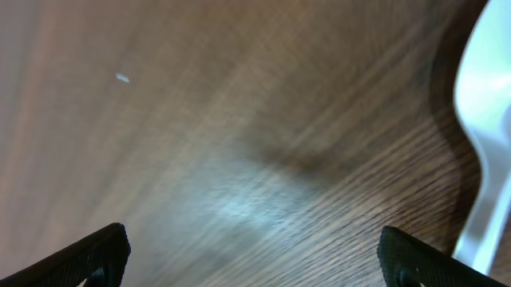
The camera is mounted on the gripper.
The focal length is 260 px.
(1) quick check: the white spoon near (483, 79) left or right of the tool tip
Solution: Right, I think.
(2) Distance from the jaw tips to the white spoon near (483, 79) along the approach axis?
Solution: 0.007 m forward.
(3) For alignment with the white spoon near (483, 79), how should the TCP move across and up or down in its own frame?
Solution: Go 0.069 m right and 0.056 m up.
